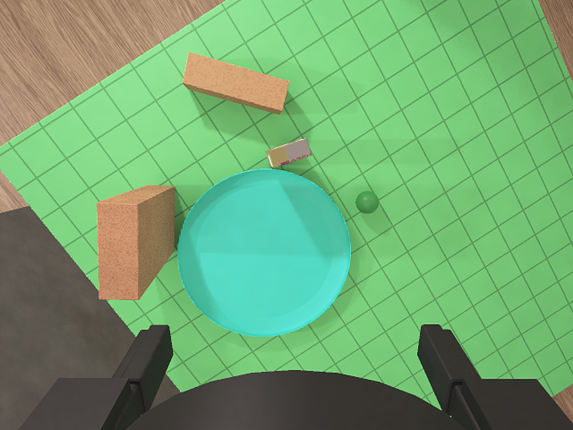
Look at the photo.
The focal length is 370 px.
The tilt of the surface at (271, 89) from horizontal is 0°.
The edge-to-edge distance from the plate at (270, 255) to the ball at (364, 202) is 24 mm.
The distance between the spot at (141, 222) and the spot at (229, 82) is 214 mm.
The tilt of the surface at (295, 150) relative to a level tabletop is 0°.
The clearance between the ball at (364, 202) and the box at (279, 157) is 103 mm.
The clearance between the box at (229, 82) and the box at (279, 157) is 41 mm.
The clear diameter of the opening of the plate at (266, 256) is 250 mm.
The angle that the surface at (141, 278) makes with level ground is 88°.
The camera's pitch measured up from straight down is 12°.
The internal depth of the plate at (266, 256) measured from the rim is 14 mm.
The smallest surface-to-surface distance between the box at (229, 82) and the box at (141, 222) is 133 mm.
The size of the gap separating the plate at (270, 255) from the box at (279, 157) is 5 mm.
